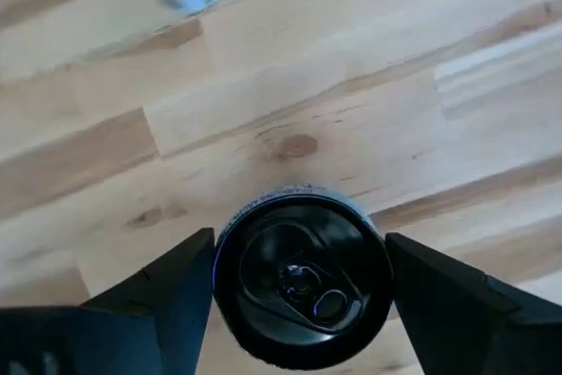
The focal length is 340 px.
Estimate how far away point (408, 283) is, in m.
0.092
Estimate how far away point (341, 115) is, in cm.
24.5
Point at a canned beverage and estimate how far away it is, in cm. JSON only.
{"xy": [304, 275], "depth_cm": 9.7}
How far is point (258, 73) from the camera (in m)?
0.244
